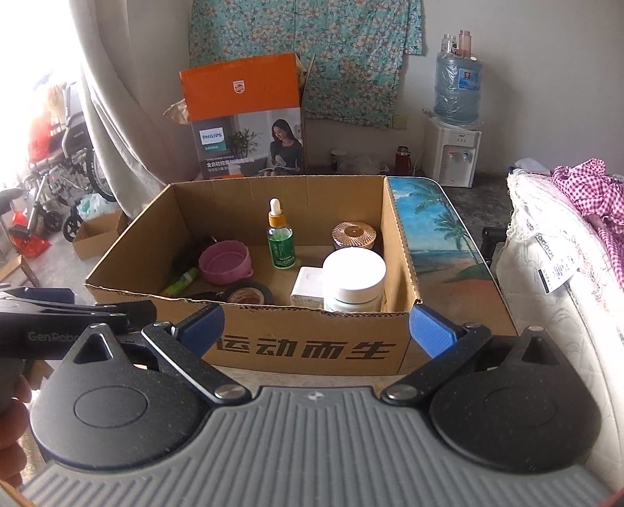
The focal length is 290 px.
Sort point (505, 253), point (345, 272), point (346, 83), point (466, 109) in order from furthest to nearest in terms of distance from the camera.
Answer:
point (346, 83)
point (466, 109)
point (505, 253)
point (345, 272)

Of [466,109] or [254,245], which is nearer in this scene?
[254,245]

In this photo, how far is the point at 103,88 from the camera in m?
0.91

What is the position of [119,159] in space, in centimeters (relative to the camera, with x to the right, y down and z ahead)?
(-99.4, -40.6, 120.8)

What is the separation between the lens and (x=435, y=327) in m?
0.10

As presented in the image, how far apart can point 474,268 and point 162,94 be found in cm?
158.3

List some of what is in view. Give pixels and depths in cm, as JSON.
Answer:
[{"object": "copper lid", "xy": [353, 234], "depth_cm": 38.0}, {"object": "white square block", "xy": [308, 287], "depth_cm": 33.3}, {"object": "pink bowl", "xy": [225, 262], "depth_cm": 40.3}, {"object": "open cardboard box", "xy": [304, 347], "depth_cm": 23.5}, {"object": "white jar", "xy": [354, 279], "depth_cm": 22.7}, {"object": "green dropper bottle", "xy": [280, 246], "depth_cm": 37.6}]

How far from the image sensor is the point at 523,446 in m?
0.03

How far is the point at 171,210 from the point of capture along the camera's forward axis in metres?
0.40

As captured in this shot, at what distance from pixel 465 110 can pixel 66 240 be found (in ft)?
8.15

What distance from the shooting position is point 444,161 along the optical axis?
4.861 feet

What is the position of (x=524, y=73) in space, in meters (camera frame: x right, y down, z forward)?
(1.309, -1.039, 1.253)

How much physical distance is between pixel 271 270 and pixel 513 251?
512mm

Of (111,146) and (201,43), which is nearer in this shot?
(111,146)

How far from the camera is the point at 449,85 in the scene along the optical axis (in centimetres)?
125.8

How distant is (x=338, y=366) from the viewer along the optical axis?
0.830 feet

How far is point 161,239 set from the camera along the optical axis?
370mm

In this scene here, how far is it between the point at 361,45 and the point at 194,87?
984mm
